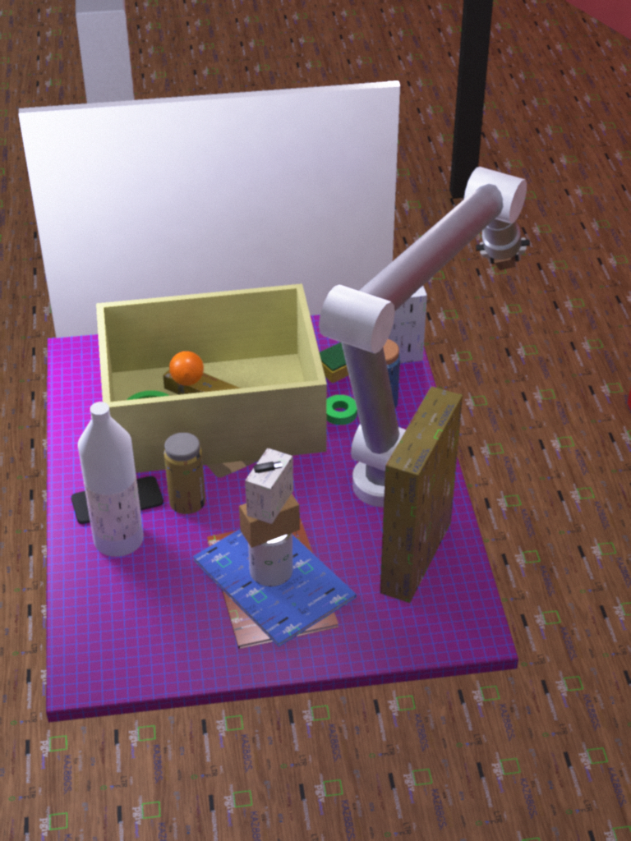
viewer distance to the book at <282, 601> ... 235 cm
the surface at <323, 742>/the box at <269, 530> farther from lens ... The surface at <323, 742>
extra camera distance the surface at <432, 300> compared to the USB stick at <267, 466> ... 217 cm
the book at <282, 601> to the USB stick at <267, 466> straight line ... 27 cm
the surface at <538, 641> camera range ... 340 cm
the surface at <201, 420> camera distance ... 254 cm
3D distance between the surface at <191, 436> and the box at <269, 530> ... 27 cm
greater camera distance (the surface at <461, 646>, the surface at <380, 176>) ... The surface at <380, 176>
